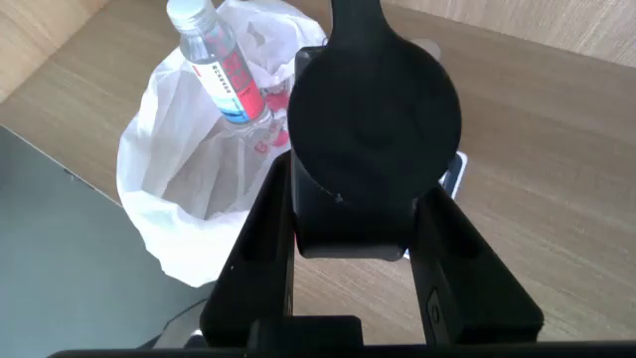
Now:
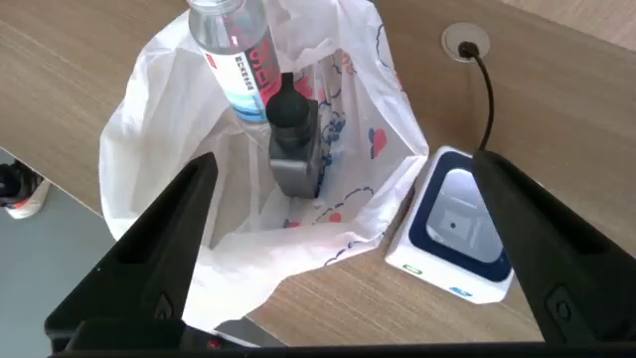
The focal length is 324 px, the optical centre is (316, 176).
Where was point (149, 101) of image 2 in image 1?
[158, 111]
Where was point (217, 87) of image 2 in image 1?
[211, 98]
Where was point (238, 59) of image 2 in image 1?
[214, 67]
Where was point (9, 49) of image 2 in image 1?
[62, 85]
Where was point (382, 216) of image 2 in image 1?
hidden
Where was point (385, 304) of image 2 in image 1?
[346, 268]
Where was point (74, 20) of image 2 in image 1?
[109, 60]
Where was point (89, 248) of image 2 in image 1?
[119, 268]
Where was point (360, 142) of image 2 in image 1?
hidden
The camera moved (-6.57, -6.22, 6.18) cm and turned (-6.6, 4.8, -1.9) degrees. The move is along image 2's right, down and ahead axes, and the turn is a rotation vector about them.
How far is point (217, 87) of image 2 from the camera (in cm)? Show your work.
In image 1: (211, 98)
Lens distortion: small
With the camera's turn undone = (211, 98) rotated by (6.6, -4.8, 1.9) degrees = (179, 50)
Disparity in x = 179 − 217 = -38 px
Pixels from centre = 179 − 316 = -137 px
Depth = (focal length × move right − pixels from centre × move ahead) / disparity = (324 × (-6.57) − (-137) × 6.18) / (-38) = (-2128.68 − (-846.66)) / (-38) = -1282.02 / (-38) = 33.7 cm
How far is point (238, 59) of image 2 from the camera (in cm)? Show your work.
In image 1: (214, 67)
Lens distortion: small
With the camera's turn undone = (214, 67) rotated by (6.6, -4.8, 1.9) degrees = (182, 15)
Disparity in x = 182 − 238 = -56 px
Pixels from centre = 182 − 316 = -134 px
Depth = (focal length × move right − pixels from centre × move ahead) / disparity = (324 × (-6.57) − (-134) × 6.18) / (-56) = (-2128.68 − (-828.12)) / (-56) = -1300.56 / (-56) = 23.2 cm
